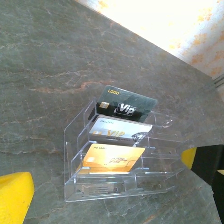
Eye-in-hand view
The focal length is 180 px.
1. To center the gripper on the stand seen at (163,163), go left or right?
right
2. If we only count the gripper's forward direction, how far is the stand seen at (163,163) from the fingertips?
approx. 22.5 cm
